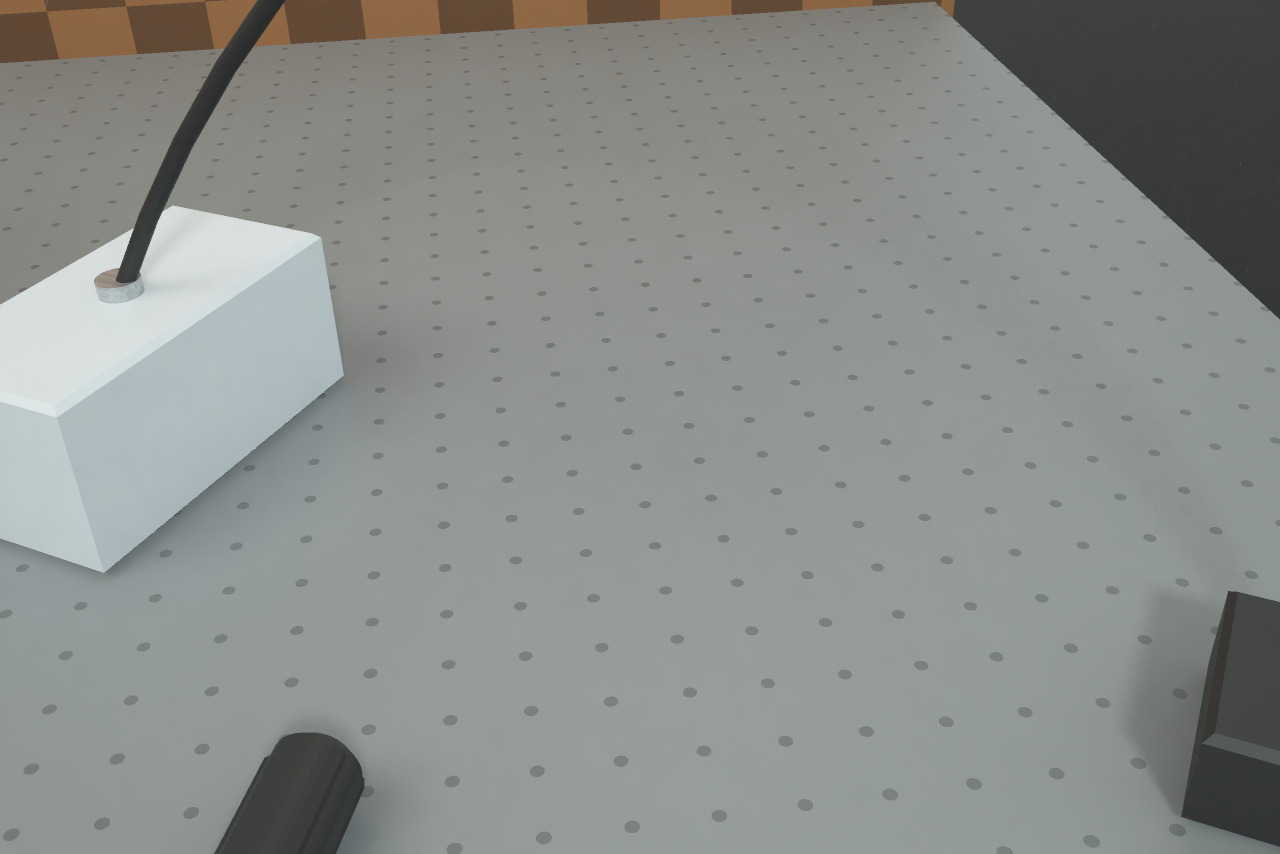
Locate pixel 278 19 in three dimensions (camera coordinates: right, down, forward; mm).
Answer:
(-200, -226, 768)

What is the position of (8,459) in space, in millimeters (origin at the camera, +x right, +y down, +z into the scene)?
(-171, 9, 376)

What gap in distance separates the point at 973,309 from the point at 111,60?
510mm

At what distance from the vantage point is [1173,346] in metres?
0.477

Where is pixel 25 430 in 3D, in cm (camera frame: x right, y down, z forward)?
(-16.2, 0.1, 36.5)

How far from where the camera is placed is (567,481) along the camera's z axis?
1.375 feet

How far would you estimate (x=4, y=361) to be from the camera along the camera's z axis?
37.7cm

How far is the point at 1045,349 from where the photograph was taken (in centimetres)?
47.8

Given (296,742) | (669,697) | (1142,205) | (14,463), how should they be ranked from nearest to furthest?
(296,742)
(669,697)
(14,463)
(1142,205)

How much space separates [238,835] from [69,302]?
0.192 metres

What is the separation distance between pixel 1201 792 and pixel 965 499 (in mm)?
125

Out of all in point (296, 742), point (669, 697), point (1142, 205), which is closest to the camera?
point (296, 742)

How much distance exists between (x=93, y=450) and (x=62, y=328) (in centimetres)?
4.3

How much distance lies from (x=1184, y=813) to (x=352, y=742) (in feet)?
0.625

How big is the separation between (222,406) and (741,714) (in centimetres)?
18.6

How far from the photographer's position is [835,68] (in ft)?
2.366

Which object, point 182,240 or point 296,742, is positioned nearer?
point 296,742

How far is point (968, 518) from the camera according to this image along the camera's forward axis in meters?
0.399

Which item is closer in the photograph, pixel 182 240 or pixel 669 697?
pixel 669 697

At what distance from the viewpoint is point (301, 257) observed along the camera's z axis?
17.12 inches

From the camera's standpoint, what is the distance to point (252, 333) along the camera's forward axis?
1.381ft

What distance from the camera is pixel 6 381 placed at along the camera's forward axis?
1.207ft

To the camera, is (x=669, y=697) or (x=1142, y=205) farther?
(x=1142, y=205)
